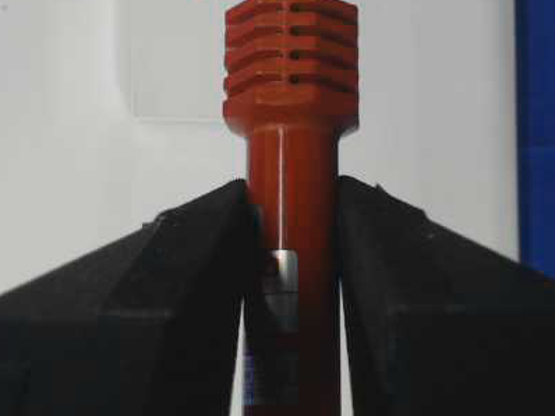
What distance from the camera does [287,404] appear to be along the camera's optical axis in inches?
5.66

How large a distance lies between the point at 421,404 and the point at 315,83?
8.7cm

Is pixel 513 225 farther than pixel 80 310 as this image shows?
Yes

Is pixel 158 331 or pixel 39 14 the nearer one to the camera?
pixel 158 331

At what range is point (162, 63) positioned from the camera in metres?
0.304

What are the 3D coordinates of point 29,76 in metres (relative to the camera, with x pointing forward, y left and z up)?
(0.301, 0.082, 0.044)

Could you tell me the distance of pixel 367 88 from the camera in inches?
12.66

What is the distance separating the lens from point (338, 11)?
0.155 metres

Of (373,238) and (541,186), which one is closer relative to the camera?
(373,238)

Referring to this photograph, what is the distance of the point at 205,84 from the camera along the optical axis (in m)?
0.306

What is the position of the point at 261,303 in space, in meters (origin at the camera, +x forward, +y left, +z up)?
(0.148, 0.003, -0.015)

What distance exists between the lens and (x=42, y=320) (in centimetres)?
8.1

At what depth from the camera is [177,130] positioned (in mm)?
310

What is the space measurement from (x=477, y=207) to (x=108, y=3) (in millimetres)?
149

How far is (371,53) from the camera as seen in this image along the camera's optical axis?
32.2 cm

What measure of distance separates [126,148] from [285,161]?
0.541 ft

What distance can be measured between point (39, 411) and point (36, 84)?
0.804ft
